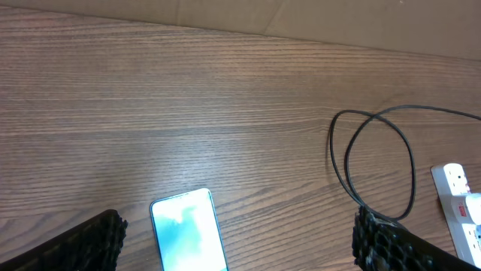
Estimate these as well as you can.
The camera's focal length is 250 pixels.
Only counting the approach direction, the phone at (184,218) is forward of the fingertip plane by 154mm.
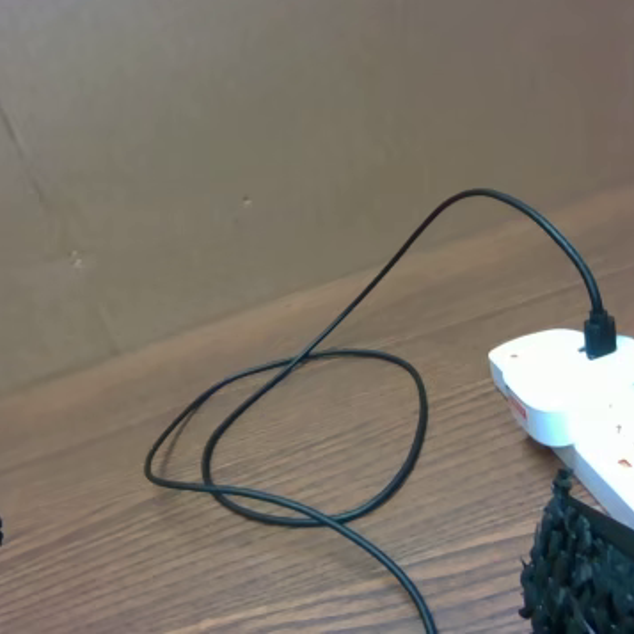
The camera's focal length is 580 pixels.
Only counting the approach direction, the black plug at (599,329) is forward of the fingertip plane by 191mm.
